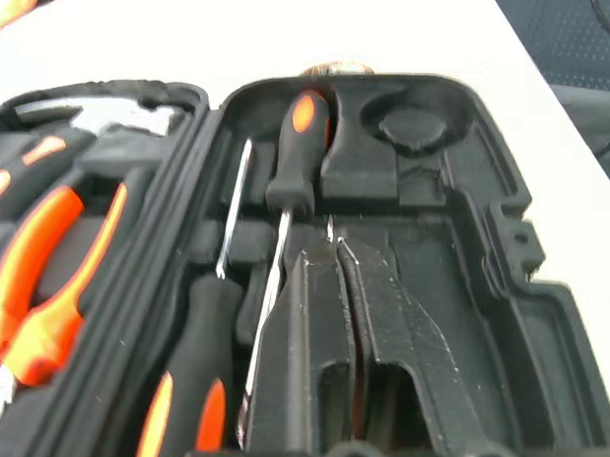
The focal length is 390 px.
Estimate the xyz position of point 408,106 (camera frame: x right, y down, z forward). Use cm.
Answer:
(5.7, -6.7, 21.4)

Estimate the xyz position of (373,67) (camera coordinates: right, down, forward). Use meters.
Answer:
(0.050, -0.116, 0.280)

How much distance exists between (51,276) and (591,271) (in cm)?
21.5

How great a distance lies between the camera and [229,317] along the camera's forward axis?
0.13m

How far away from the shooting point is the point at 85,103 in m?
0.23

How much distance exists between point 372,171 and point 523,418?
0.11 m

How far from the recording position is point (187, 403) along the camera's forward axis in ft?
0.36

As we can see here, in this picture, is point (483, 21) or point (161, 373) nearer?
point (161, 373)

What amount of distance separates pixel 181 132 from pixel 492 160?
149mm

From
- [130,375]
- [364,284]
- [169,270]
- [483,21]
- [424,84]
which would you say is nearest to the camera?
[364,284]

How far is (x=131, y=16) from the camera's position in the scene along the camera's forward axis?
398 mm

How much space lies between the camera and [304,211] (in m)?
0.16

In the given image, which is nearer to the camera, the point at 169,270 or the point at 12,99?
the point at 169,270

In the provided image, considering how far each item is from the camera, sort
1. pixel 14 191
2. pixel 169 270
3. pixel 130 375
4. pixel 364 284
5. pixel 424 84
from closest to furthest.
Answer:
pixel 364 284 < pixel 130 375 < pixel 169 270 < pixel 14 191 < pixel 424 84

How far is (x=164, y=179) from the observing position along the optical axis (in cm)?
17.5

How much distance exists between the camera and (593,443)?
0.09 metres

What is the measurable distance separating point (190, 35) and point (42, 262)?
0.27m

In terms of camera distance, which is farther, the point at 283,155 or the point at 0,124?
the point at 0,124

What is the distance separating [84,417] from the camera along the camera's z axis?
109 millimetres

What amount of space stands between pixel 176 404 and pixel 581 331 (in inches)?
4.70

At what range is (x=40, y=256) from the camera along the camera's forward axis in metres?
0.15

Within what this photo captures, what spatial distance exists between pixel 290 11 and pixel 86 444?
14.84 inches

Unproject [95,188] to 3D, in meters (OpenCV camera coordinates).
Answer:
(-0.101, -0.019, 0.185)
